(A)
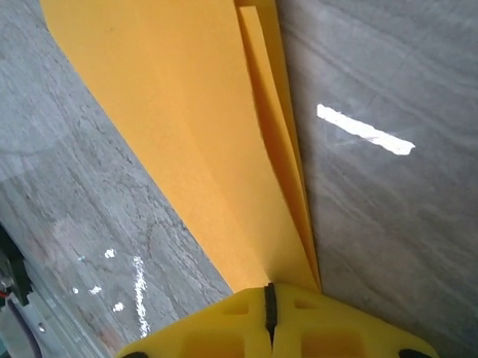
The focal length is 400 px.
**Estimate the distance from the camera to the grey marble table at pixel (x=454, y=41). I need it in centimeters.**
The camera depth at the grey marble table at pixel (x=454, y=41) is 4.7 centimetres.

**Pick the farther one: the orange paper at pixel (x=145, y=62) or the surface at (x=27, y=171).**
Out of the orange paper at pixel (x=145, y=62) and the surface at (x=27, y=171), the one further from the camera is the surface at (x=27, y=171).

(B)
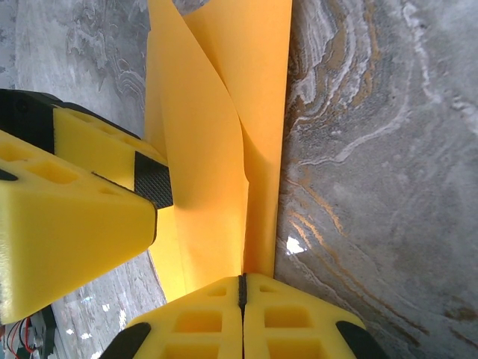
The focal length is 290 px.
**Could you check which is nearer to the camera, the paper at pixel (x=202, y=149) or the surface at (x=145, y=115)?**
Out of the paper at pixel (x=202, y=149) and the surface at (x=145, y=115), closest to the camera is the paper at pixel (x=202, y=149).

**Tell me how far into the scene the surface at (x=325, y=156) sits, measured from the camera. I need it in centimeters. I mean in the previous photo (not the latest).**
Measured from the camera, the surface at (x=325, y=156) is 7.0 centimetres away.

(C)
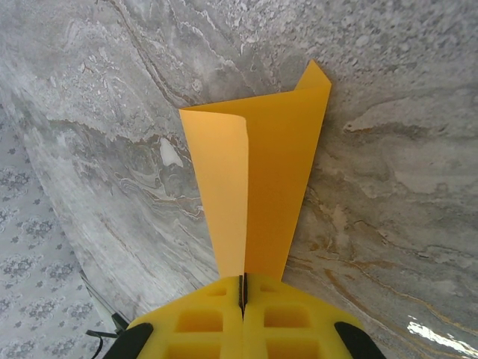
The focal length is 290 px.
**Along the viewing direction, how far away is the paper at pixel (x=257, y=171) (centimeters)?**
The camera sees the paper at pixel (x=257, y=171) at a depth of 9.9 centimetres.

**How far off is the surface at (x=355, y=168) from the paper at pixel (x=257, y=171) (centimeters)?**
The distance separating the paper at pixel (x=257, y=171) and the surface at (x=355, y=168) is roughly 3.1 centimetres.

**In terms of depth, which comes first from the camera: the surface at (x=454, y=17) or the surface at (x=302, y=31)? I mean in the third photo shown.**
Comparing the surface at (x=454, y=17) with the surface at (x=302, y=31), the nearer to the camera is the surface at (x=454, y=17).

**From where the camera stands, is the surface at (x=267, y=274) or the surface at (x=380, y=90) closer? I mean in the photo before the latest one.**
Between the surface at (x=267, y=274) and the surface at (x=380, y=90), the one more in the foreground is the surface at (x=380, y=90).

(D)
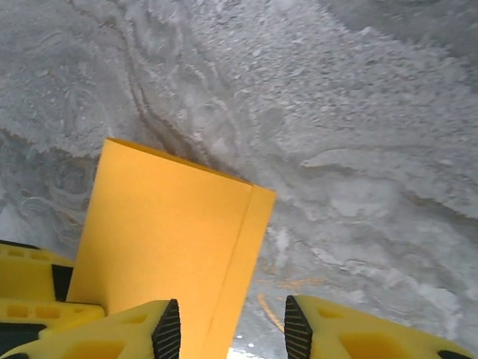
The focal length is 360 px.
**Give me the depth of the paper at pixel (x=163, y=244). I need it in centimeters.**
Along the camera's viewing axis, the paper at pixel (x=163, y=244) is 16.8 centimetres out.

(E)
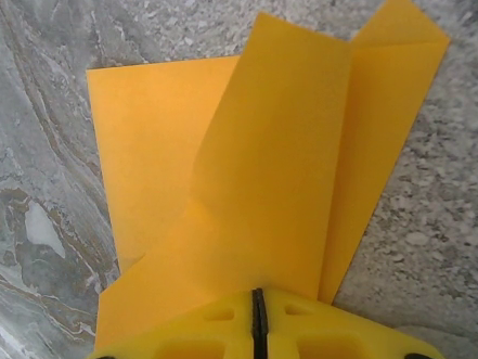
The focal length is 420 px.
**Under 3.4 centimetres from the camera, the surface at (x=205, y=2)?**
No

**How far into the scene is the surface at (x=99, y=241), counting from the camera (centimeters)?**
From where the picture was taken, the surface at (x=99, y=241) is about 12.7 centimetres away.

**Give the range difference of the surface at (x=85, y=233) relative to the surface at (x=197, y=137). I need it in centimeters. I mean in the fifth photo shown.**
Along the viewing axis, the surface at (x=85, y=233) lies beyond the surface at (x=197, y=137) by 4.0 centimetres.

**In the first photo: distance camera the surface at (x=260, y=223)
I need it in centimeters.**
The range from the camera to the surface at (x=260, y=223) is 8.5 centimetres.

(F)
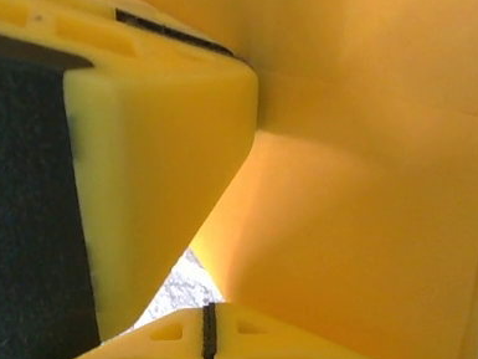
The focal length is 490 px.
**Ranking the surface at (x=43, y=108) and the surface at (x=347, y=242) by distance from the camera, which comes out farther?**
Of the pair the surface at (x=43, y=108) and the surface at (x=347, y=242), the one farther out is the surface at (x=347, y=242).

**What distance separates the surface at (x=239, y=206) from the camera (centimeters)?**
The image puts the surface at (x=239, y=206) at a depth of 9.4 centimetres.

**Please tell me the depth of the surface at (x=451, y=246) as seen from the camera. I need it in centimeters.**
The camera's distance to the surface at (x=451, y=246) comes out to 7.2 centimetres.

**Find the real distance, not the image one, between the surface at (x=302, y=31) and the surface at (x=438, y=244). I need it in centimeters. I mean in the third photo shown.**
The 3D distance between the surface at (x=302, y=31) and the surface at (x=438, y=244) comes to 7.3 centimetres.

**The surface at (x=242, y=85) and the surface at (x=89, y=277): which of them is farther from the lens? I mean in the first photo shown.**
Of the two, the surface at (x=242, y=85) and the surface at (x=89, y=277), the farther is the surface at (x=89, y=277).

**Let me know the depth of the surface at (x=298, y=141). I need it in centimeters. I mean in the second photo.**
The surface at (x=298, y=141) sits 8.4 centimetres from the camera.

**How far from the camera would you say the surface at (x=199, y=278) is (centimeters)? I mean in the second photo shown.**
The surface at (x=199, y=278) lies at roughly 11.6 centimetres from the camera.

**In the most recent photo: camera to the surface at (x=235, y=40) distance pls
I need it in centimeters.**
The range from the camera to the surface at (x=235, y=40) is 8.1 centimetres.

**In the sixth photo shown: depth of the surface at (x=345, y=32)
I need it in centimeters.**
The depth of the surface at (x=345, y=32) is 7.0 centimetres.

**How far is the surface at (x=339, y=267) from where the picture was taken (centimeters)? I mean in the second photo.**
The distance between the lens and the surface at (x=339, y=267) is 7.7 centimetres.

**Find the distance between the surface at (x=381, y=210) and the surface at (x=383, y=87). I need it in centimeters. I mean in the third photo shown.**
The distance of the surface at (x=381, y=210) from the surface at (x=383, y=87) is about 3.7 centimetres.

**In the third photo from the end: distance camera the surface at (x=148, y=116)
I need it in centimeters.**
Measured from the camera, the surface at (x=148, y=116) is 19.4 centimetres away.

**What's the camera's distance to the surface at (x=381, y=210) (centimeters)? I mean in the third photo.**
The camera is separated from the surface at (x=381, y=210) by 9.1 centimetres.

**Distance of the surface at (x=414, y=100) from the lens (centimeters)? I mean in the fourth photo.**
The camera's distance to the surface at (x=414, y=100) comes out to 13.1 centimetres.

